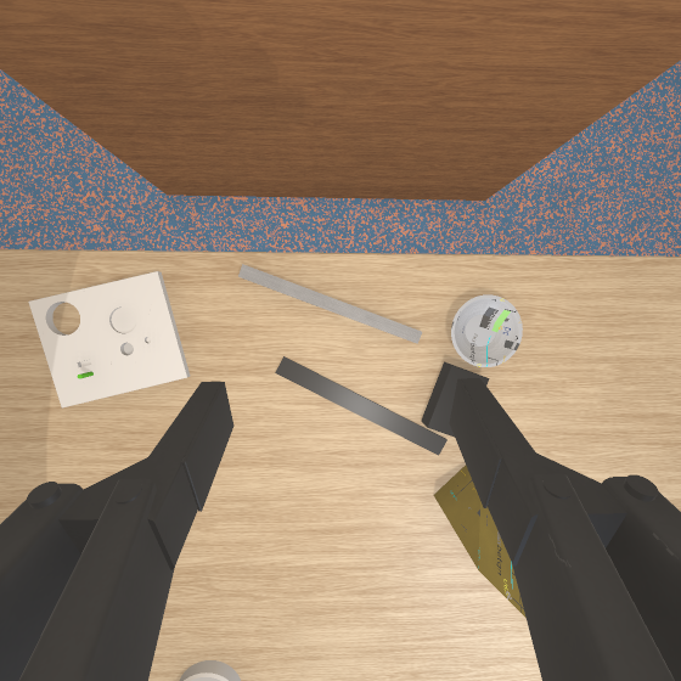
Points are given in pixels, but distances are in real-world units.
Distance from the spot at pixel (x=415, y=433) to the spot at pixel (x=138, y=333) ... 382 mm
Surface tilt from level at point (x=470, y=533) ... 90°
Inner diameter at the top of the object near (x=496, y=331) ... 85 mm
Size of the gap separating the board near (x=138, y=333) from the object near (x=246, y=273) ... 95 mm
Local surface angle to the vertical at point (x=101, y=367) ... 90°
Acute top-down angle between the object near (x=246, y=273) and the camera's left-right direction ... 20°
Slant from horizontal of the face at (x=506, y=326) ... 39°
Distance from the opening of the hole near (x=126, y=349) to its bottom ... 8 mm
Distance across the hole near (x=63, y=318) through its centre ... 42 mm
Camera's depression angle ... 85°
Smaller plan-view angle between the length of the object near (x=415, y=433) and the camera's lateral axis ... 28°
